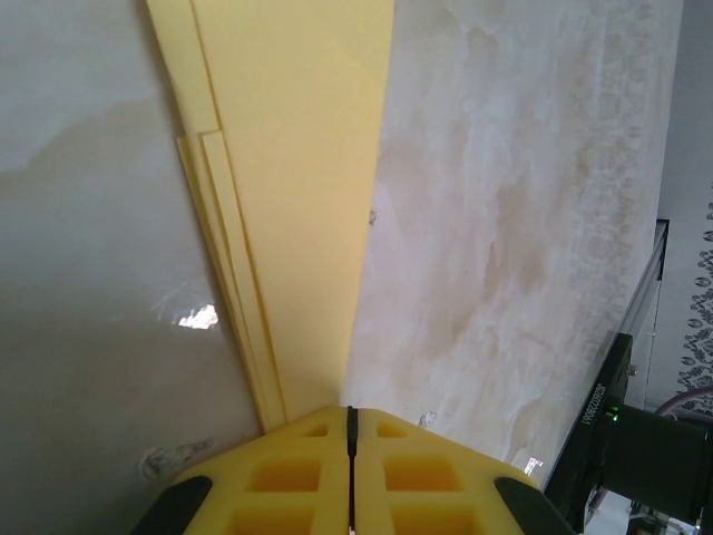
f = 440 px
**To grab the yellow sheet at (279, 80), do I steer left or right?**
left

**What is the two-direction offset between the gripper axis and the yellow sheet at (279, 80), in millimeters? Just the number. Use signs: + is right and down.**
[-12, -69]

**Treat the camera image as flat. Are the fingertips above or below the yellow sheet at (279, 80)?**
below

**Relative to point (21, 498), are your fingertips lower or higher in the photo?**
higher

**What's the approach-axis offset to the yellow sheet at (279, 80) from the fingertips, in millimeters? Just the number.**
7

